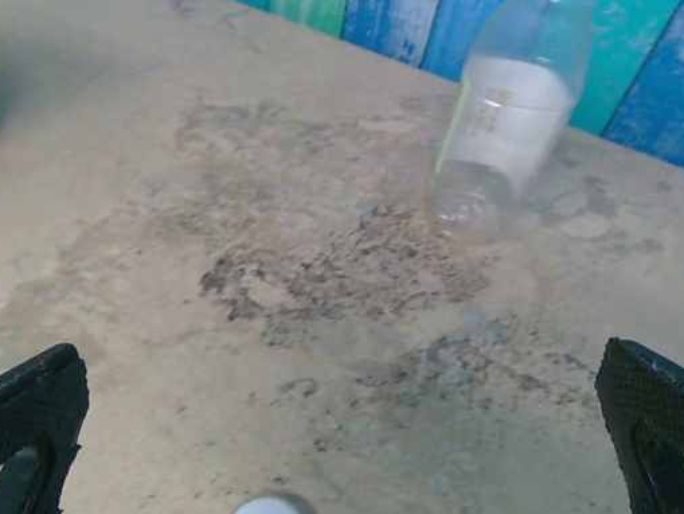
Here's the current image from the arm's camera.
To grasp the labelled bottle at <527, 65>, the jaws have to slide right.
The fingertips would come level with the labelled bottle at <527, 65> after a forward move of 21.4cm.
